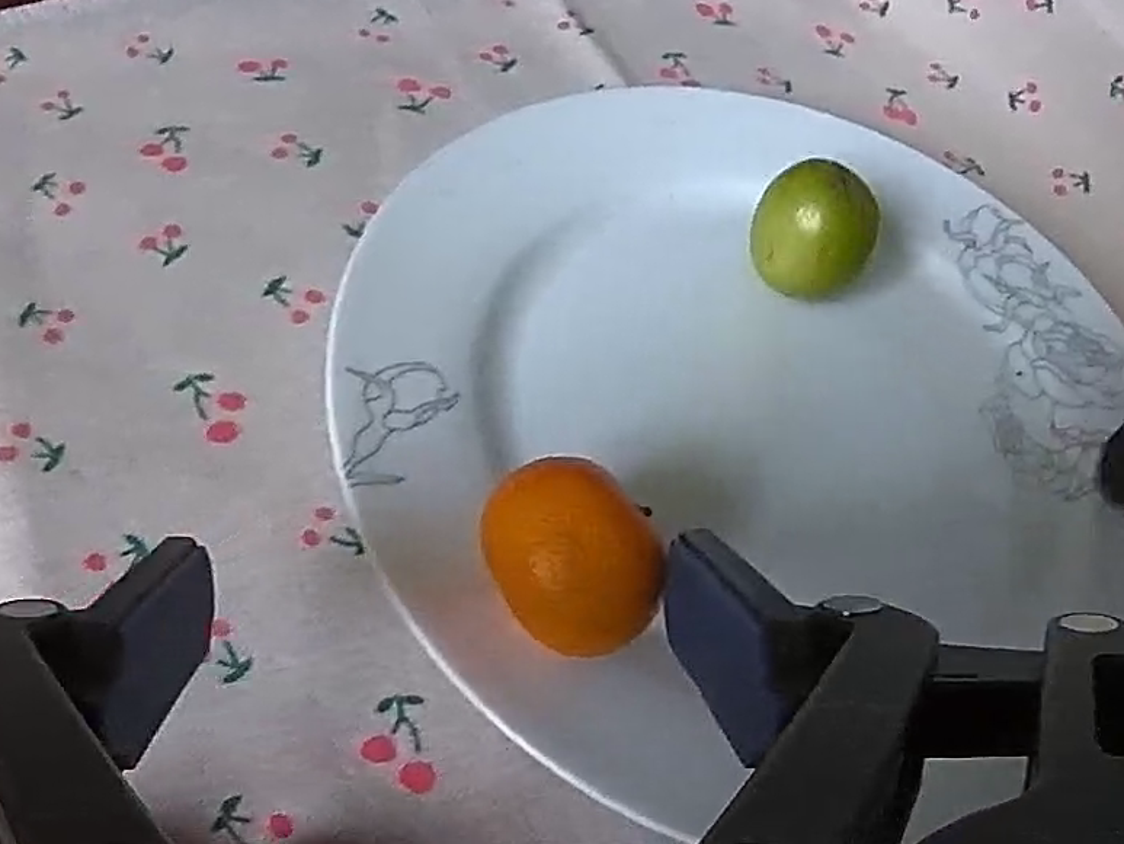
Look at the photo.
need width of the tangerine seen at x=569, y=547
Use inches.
1.3in
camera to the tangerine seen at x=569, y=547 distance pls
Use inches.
6.5in
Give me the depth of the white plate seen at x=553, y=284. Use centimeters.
24.2cm
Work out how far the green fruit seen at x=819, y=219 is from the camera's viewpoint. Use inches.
9.3in
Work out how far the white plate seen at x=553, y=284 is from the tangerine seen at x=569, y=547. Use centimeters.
8.8cm
